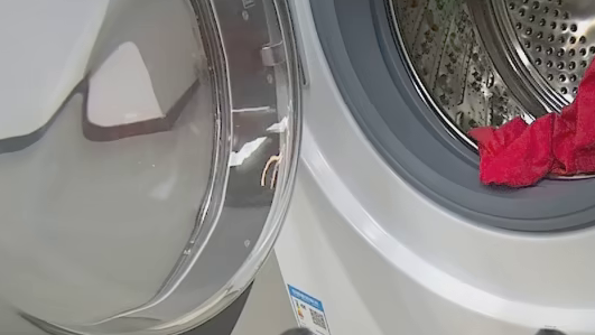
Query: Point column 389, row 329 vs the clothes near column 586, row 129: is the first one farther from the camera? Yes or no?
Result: Yes
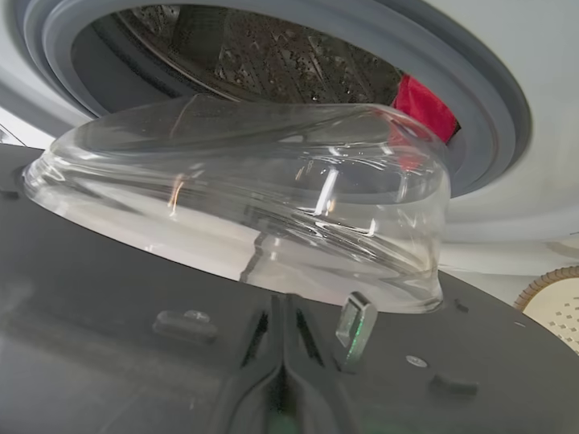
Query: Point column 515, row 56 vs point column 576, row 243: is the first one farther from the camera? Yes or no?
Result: No
